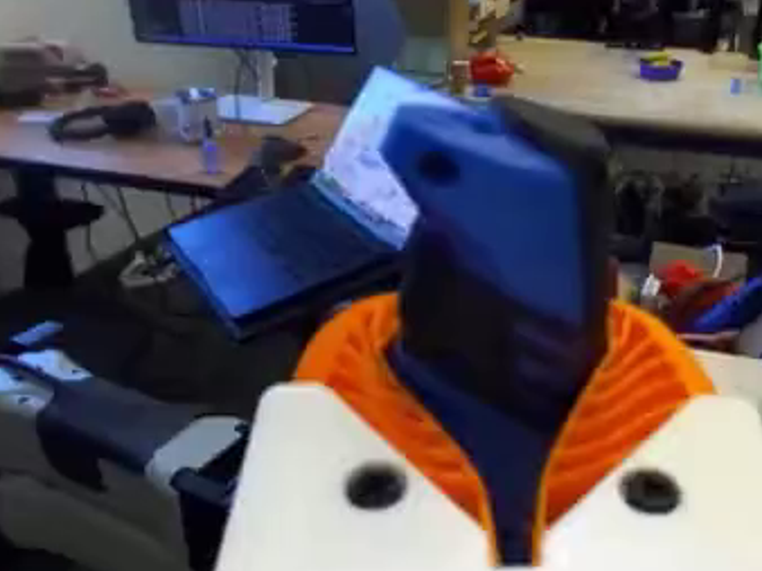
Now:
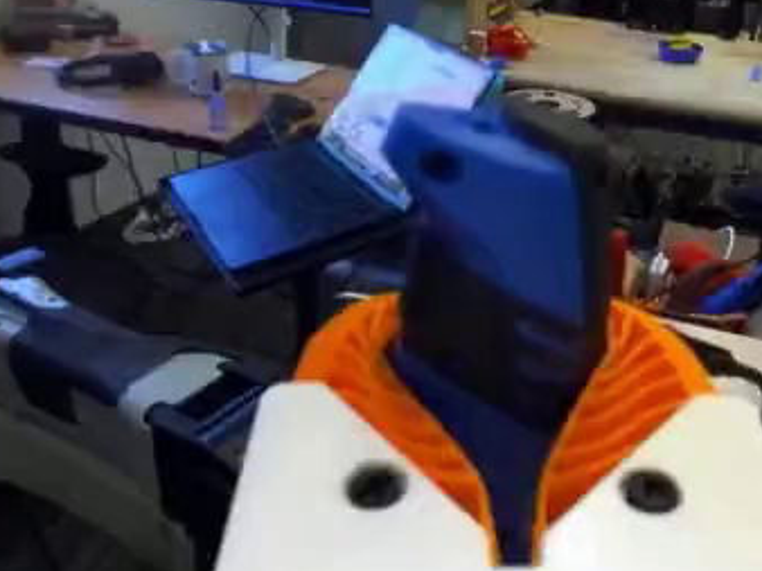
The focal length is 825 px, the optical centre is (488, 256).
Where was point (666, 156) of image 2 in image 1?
[654, 171]
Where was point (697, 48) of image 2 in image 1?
[677, 64]
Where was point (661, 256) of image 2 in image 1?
[652, 277]
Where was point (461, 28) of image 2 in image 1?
[444, 58]
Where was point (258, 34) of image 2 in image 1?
[245, 78]
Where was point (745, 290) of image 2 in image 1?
[734, 308]
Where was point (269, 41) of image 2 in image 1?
[257, 83]
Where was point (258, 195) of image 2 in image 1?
[256, 242]
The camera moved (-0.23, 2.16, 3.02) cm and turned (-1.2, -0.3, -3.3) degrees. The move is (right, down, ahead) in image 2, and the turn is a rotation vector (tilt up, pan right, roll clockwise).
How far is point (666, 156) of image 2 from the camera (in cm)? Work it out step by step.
In image 1: (654, 171)
Lens distortion: small
Without the rotation = (654, 171) rotated by (1.2, 0.3, 3.3) degrees = (664, 163)
Shift in y = 163 - 156 = 7 px, too small to triangulate
Depth by eye ≈ 344.7 cm
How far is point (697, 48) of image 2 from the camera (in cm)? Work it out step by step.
In image 1: (677, 64)
Lens distortion: small
Without the rotation = (677, 64) rotated by (1.2, 0.3, 3.3) degrees = (694, 57)
Shift in y = 57 - 48 = 9 px, too small to triangulate
Depth by eye ≈ 257.2 cm
